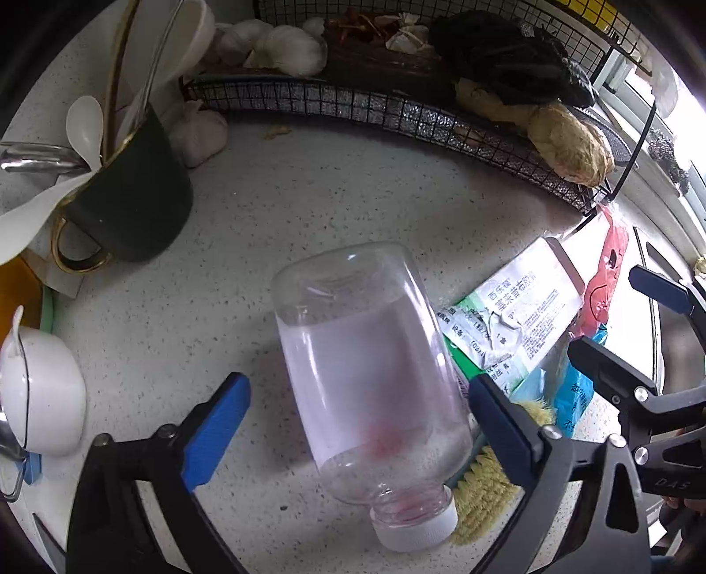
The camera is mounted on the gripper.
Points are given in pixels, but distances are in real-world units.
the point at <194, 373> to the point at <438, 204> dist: 21 centimetres
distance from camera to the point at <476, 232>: 18 centimetres
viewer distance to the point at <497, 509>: 10 centimetres
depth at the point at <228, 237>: 18 centimetres
